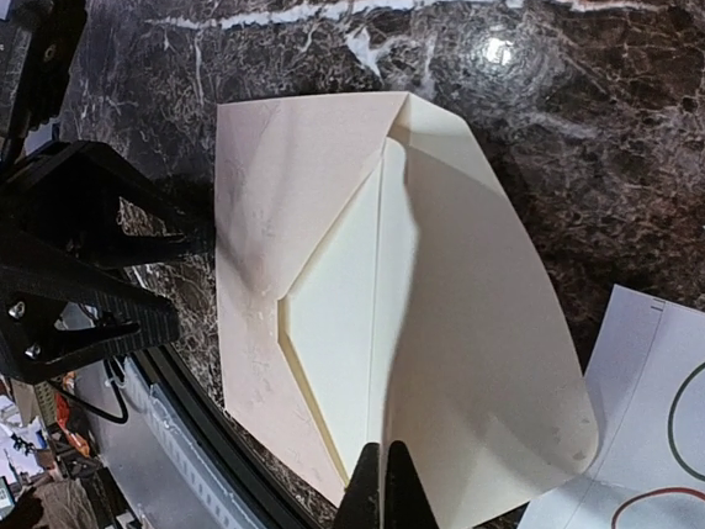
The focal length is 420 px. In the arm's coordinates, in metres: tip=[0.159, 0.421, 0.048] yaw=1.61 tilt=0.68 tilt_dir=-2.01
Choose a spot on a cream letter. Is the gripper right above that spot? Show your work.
Cream letter: at (345, 317)
Spot straight below the gripper: (447, 404)
Offset right in the picture ≈ -0.040 m
Offset up in the picture ≈ 0.020 m
Picture right, in the arm's axes = (cos(yaw), sin(yaw)) = (cos(1.61), sin(1.61)) = (-0.039, 0.999)
Picture up, in the arm's axes = (-sin(yaw), cos(yaw)) = (-0.999, -0.039)
Move = offset right · picture right + offset up · picture up = -0.040 · (-0.039, 0.999) + 0.020 · (-0.999, -0.039) = (-0.018, -0.041) m
Target = tip + move = (0.159, 0.421) + (-0.018, -0.041) = (0.141, 0.380) m
Distance to move = √((-0.018)² + (-0.041)²) = 0.045 m
Lined up (within 0.02 m)? 0.045 ≥ 0.02, so no
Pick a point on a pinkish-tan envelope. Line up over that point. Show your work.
Pinkish-tan envelope: at (245, 231)
Spot straight below the gripper: (447, 404)
Offset right in the picture ≈ -0.096 m
Offset up in the picture ≈ 0.046 m
Picture right, in the arm's axes = (cos(yaw), sin(yaw)) = (cos(1.61), sin(1.61)) = (-0.039, 0.999)
Picture up, in the arm's axes = (-sin(yaw), cos(yaw)) = (-0.999, -0.039)
Move = offset right · picture right + offset up · picture up = -0.096 · (-0.039, 0.999) + 0.046 · (-0.999, -0.039) = (-0.042, -0.098) m
Target = tip + move = (0.159, 0.421) + (-0.042, -0.098) = (0.117, 0.323) m
Distance to move = √((-0.042)² + (-0.098)²) = 0.107 m
Lined up before the move (within 0.02 m)? 0.107 ≥ 0.02, so no
